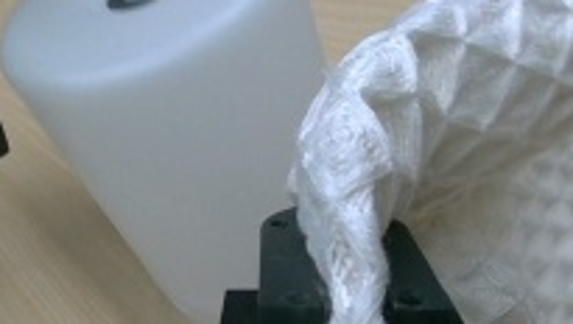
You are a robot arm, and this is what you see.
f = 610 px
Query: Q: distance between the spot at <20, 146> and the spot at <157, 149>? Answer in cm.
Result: 22.9cm.
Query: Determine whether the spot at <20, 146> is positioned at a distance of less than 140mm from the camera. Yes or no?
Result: No.
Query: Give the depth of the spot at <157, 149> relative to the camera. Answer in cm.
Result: 14.7cm.
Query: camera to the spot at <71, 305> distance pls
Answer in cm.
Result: 24.8cm.
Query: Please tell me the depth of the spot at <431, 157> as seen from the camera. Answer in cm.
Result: 10.8cm.
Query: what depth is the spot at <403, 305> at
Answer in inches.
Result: 3.1in.
